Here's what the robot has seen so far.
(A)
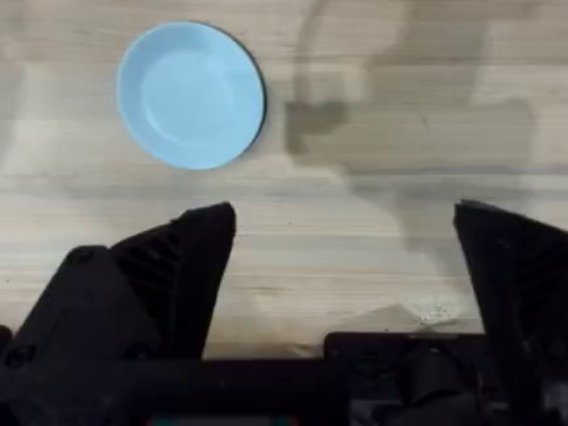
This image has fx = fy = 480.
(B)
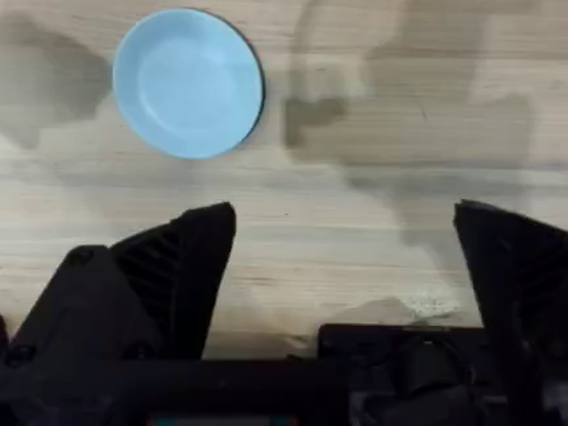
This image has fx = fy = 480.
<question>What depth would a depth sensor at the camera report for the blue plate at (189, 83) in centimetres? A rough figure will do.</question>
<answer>37</answer>
